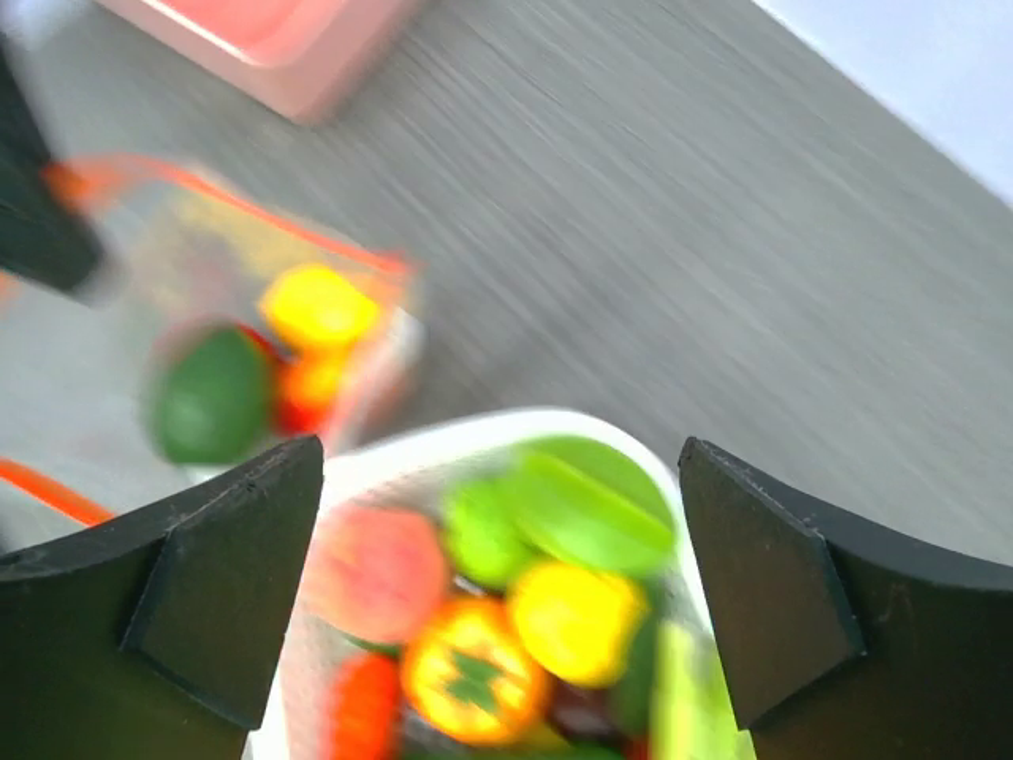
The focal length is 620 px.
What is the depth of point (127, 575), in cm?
7.5
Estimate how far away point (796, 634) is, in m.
0.09
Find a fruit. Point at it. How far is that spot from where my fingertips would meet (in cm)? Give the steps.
Where the fingertips would meet: at (497, 454), depth ~ 14.9 cm
Fruit: at (209, 404), depth ~ 32.6 cm
Ahead = object depth - fingertip depth = 32.6 - 14.9 = 17.7 cm
Right of the fingertips ~ -15.5 cm
Down from the fingertips ~ -0.5 cm
Total distance = sqrt(ahead**2 + right**2 + down**2) = sqrt(17.7**2 + (-15.5)**2 + (-0.5)**2) = 23.5 cm
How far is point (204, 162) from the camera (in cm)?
49.4
